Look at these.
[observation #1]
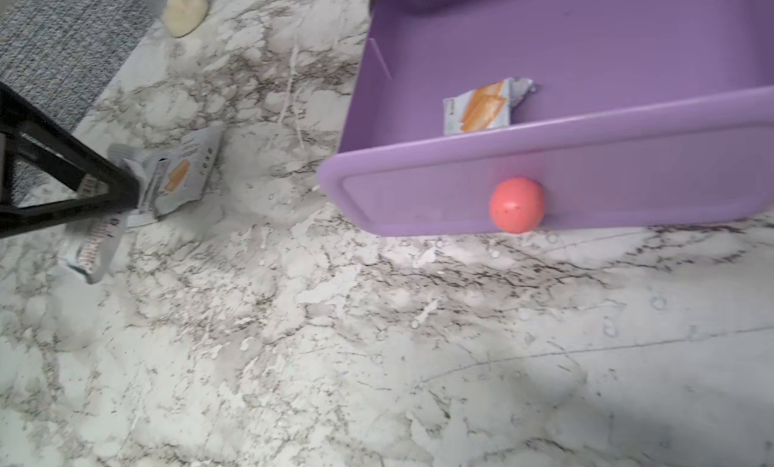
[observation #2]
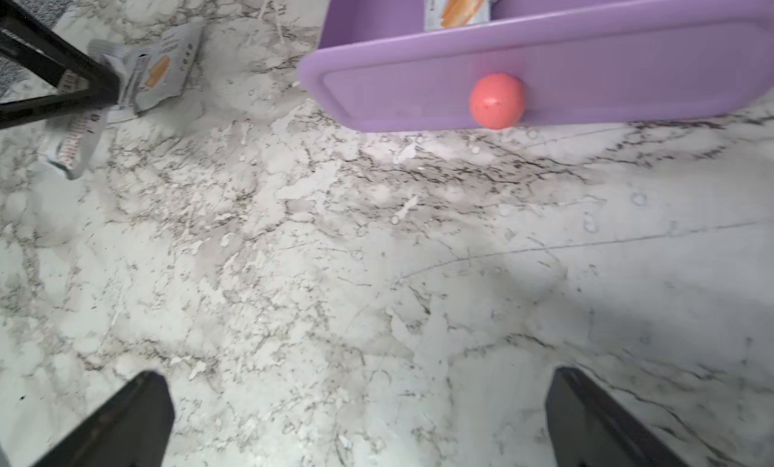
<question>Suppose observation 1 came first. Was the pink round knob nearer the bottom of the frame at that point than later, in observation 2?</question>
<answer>yes</answer>
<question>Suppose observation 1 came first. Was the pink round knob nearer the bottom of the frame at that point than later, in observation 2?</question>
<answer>yes</answer>
